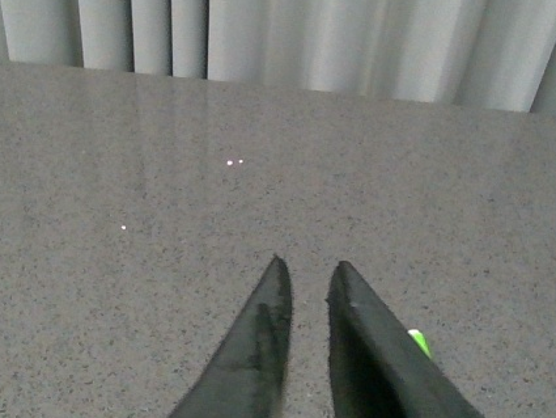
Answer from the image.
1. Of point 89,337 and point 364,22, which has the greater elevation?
point 364,22
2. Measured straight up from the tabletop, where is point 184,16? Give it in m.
0.08
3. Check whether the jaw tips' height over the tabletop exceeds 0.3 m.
No.
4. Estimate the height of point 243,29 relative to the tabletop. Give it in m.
0.07
